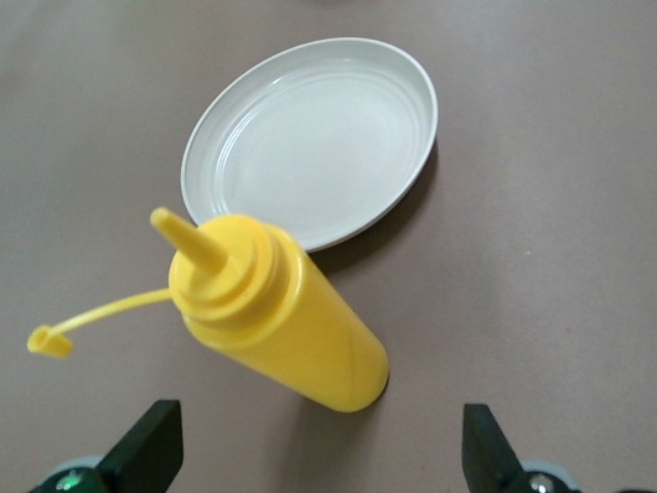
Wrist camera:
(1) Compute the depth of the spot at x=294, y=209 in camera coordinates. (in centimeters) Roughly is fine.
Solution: It's roughly 34 cm from the lens.
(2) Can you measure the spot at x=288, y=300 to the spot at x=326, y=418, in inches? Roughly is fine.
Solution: Roughly 5 in.
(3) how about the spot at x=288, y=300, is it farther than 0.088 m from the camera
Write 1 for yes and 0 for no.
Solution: 1
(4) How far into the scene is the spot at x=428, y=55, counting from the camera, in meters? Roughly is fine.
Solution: Estimated at 0.38 m.
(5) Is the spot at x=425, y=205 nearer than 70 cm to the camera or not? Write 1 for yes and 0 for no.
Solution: 1
